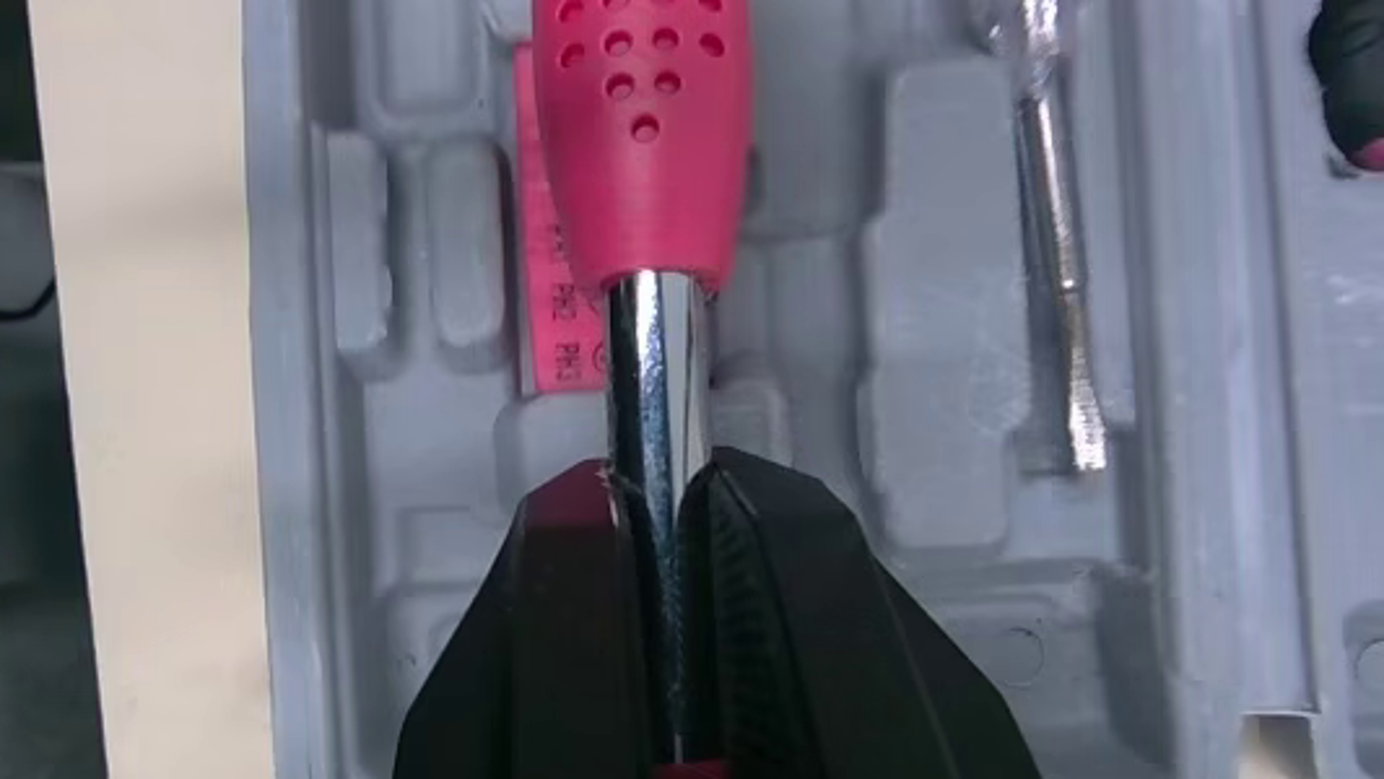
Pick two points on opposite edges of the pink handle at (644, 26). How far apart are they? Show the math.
True size ≈ 2.2 cm
Edge pixels: (535, 29), (745, 24)
Size in pixels = √((745 − 535)² + (29 − 24)²) = 210 px
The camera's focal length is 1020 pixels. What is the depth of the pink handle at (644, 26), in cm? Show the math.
Depth = focal length × true size ÷ size in pixels = 1020 × 2.2 ÷ 210 = 10.7 cm
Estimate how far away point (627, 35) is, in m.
0.100
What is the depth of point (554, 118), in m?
0.103
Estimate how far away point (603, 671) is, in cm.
6.5
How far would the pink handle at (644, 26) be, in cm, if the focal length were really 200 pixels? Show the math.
Depth = focal length × true size ÷ size in pixels = 200 × 2.2 ÷ 210 = 2.1 cm
